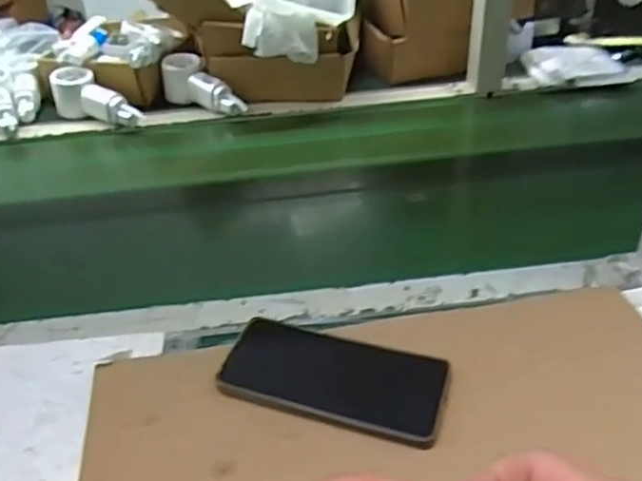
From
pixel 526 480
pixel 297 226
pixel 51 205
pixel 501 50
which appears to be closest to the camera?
pixel 526 480

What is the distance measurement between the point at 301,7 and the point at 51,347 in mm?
559

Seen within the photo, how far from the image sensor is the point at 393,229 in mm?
1178

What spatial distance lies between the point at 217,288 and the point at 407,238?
14.62 inches

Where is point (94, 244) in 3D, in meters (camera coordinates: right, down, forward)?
(-0.399, 0.008, 1.090)

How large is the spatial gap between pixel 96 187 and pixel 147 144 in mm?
150

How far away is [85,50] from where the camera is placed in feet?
2.975

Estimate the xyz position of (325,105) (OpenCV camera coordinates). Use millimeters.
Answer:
(7, -198, 922)

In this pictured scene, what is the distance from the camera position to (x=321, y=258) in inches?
45.68

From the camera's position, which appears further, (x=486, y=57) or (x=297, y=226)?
(x=297, y=226)

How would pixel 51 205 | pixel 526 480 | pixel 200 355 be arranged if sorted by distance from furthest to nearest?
1. pixel 51 205
2. pixel 200 355
3. pixel 526 480

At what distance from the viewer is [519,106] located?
965 millimetres

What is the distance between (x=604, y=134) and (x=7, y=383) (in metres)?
0.919

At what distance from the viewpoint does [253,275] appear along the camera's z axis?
1138 millimetres

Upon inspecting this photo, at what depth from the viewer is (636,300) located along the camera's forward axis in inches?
21.24

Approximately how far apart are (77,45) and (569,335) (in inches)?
30.51

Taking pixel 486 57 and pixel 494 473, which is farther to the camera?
pixel 486 57

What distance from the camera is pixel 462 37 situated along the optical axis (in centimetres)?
93.6

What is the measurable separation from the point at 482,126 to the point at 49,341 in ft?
2.352

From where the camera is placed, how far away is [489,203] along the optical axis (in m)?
1.177

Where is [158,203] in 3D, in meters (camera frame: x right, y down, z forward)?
(-0.281, -0.063, 1.072)

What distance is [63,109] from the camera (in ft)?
3.027

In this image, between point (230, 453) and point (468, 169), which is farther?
point (468, 169)
